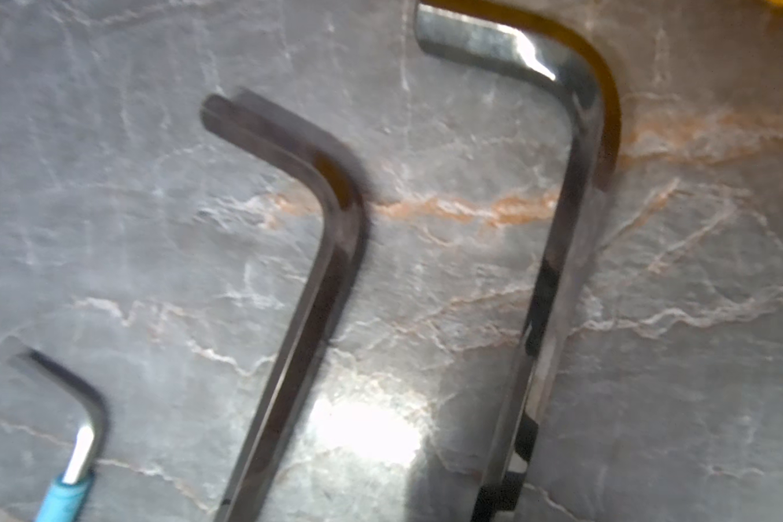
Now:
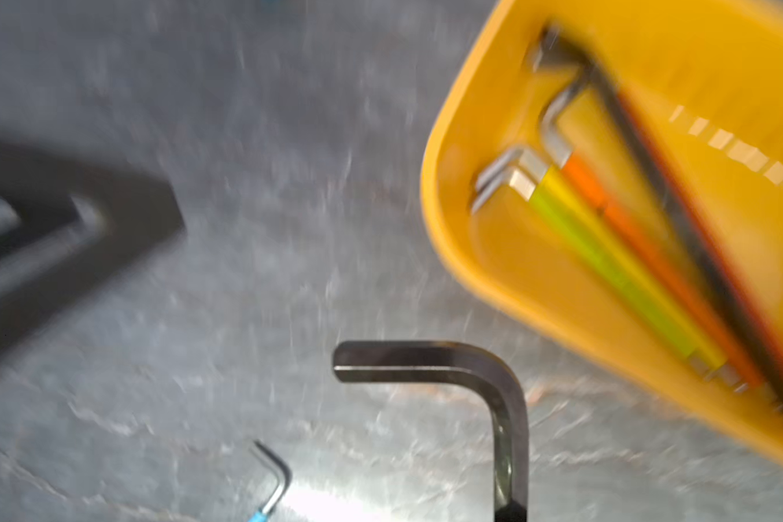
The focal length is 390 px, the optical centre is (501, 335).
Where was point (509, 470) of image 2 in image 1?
moved
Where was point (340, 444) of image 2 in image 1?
[186, 339]
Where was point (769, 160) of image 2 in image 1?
out of view
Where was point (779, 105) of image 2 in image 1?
out of view
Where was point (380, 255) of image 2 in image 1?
out of view
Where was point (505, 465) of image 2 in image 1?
moved
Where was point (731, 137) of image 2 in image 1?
out of view
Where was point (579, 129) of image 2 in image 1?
out of view
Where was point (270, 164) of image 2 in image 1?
out of view
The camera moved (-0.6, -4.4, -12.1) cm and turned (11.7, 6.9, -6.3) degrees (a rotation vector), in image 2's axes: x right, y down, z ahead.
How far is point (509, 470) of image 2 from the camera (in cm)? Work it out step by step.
In image 1: it moved, so can't triangulate
Depth by eye ≈ 9.7 cm
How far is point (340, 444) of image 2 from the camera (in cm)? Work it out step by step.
In image 1: (186, 339)
Lens distortion: small
Corrected for the turn = (186, 339) rotated by (-11.7, -6.9, 6.3) degrees = (91, 383)
Parallax in x = 91 − 340 = -249 px
Pixels from centre = 91 − 501 = -410 px
Depth = (focal length × move right − pixels from centre × move ahead) / parallax = (390 × (-0.6) − (-410) × (-12.1)) / (-249) = (-234 − 4961) / (-249) = -5195 / (-249) = 20.9 cm
